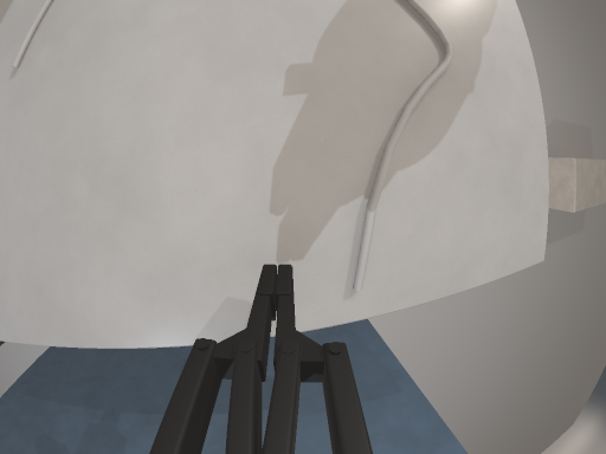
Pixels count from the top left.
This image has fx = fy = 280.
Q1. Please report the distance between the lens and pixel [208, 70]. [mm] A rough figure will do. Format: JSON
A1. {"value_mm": 119}

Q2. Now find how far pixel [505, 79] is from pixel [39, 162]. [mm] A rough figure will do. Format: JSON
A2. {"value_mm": 313}

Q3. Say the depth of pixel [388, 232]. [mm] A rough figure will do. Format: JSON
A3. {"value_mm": 149}

